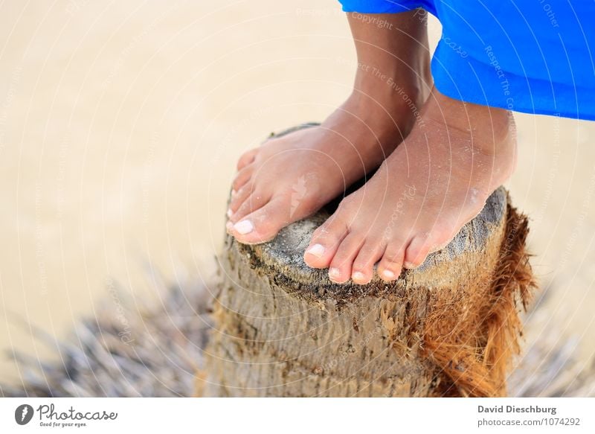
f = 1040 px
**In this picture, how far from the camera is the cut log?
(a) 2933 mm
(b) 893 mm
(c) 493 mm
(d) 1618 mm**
b

